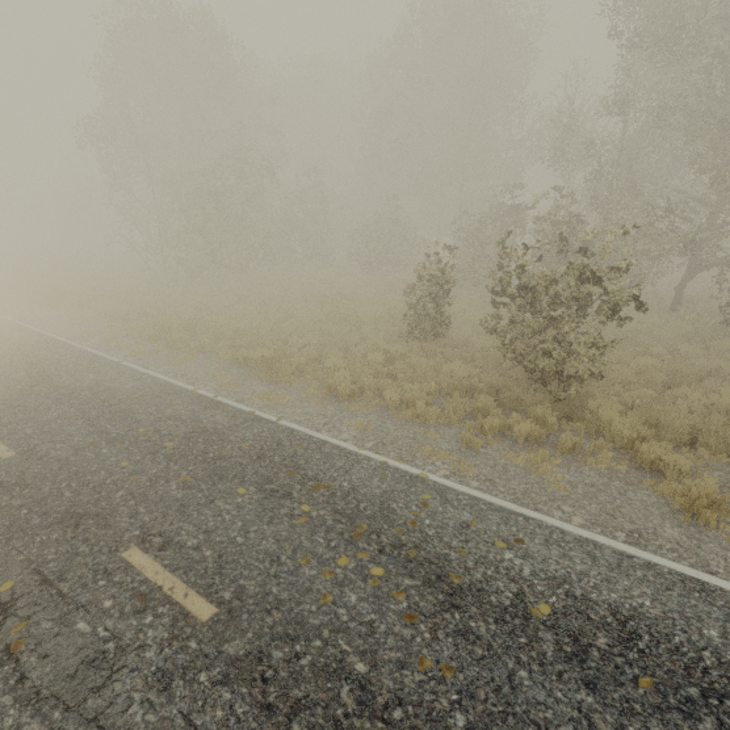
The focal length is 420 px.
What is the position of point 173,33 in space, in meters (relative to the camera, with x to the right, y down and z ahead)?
(-10.06, -17.37, 22.05)

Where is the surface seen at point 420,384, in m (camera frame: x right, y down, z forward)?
(1.33, 0.47, 10.21)

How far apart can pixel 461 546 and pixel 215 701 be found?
3.07 meters

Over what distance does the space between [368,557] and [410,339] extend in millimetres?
8583

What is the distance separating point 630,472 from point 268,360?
7.97 m

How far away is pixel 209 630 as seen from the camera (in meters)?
3.91

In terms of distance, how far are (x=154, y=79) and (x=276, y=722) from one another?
29547mm

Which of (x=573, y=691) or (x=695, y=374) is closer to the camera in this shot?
(x=573, y=691)

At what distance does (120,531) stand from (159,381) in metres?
5.38

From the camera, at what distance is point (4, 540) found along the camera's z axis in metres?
4.86

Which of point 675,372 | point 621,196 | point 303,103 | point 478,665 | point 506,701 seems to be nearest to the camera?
point 506,701

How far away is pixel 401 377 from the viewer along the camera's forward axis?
1061 centimetres

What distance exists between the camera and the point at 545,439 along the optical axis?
8181 mm

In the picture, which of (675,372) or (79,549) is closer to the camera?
(79,549)

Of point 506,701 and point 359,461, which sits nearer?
point 506,701

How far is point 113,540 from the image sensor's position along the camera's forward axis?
4.93m

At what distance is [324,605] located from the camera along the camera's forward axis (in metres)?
4.24

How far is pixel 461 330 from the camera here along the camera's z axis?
13.7m

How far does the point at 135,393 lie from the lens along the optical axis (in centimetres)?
902

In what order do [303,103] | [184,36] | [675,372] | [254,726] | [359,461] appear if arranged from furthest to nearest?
[303,103], [184,36], [675,372], [359,461], [254,726]

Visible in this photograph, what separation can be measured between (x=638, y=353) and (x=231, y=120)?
88.7 ft

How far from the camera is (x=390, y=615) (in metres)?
4.18
